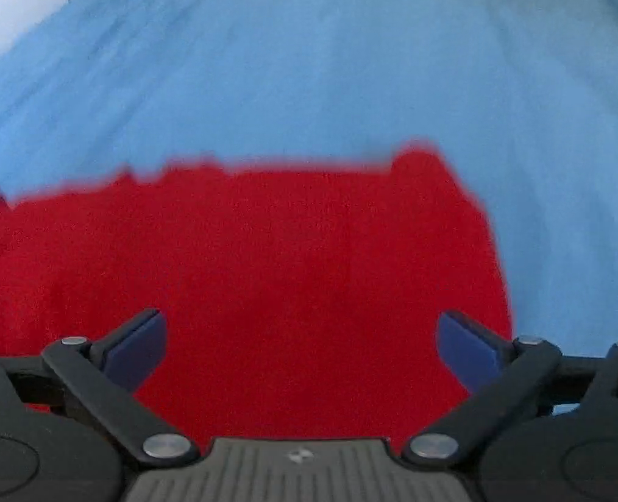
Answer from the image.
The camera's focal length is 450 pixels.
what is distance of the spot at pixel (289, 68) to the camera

39.0 centimetres

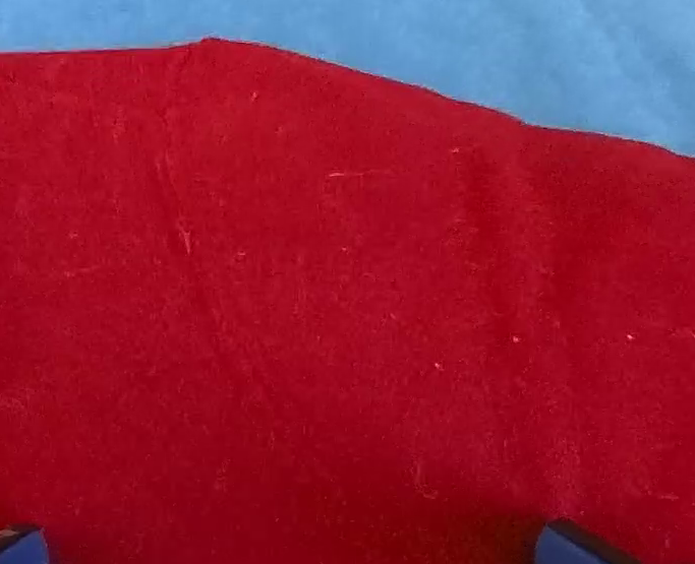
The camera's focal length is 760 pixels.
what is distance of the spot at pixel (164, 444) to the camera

13.6 centimetres

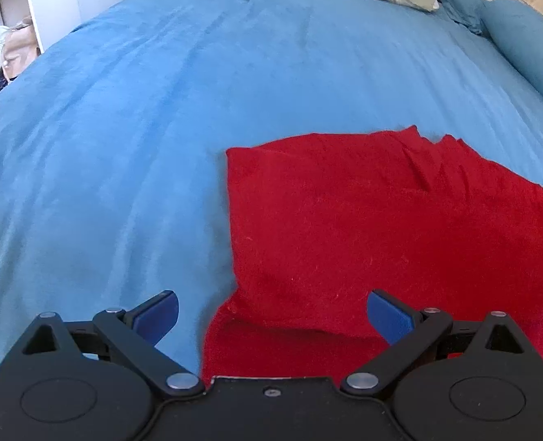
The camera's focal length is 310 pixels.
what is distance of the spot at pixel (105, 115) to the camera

29.8 centimetres

